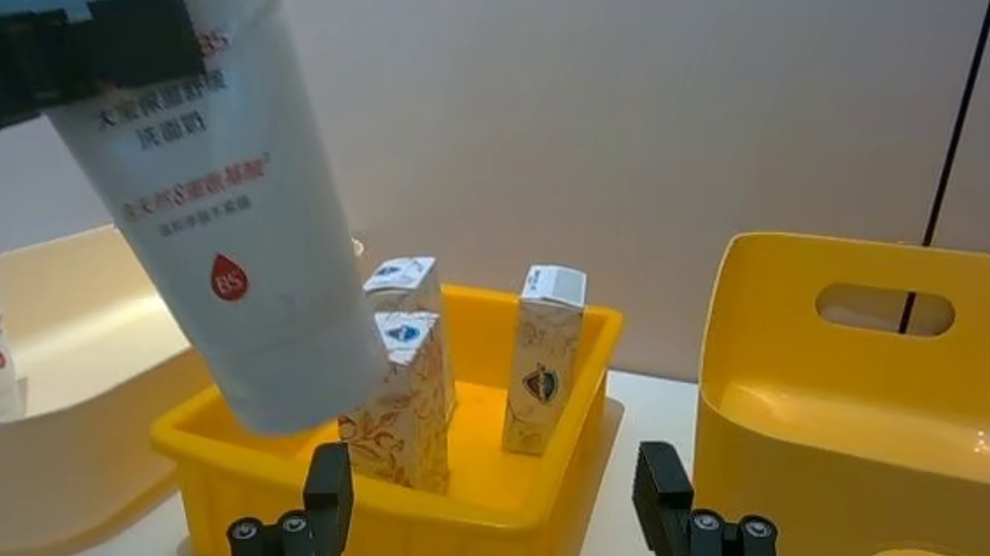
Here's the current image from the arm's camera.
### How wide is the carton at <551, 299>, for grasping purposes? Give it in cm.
3.4

